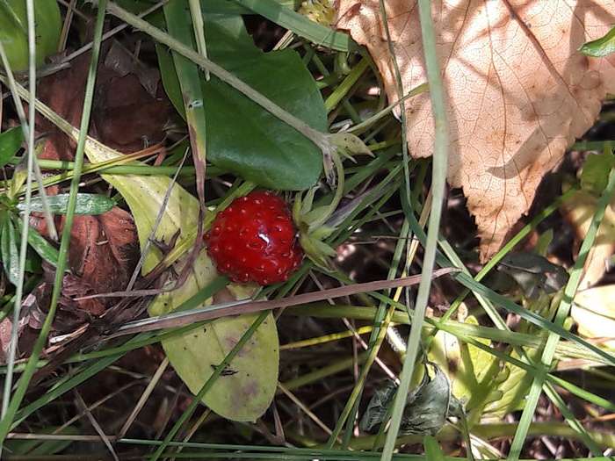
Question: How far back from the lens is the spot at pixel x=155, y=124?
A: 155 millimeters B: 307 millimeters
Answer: A

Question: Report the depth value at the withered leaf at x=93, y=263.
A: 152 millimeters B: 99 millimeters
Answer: A

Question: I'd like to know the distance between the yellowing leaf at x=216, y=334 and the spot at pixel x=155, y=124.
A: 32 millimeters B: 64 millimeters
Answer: A

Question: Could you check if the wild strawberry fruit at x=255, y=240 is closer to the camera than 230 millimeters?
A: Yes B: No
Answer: A

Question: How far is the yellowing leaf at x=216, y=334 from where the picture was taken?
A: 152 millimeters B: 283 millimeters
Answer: A

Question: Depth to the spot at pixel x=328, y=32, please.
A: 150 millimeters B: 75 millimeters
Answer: A

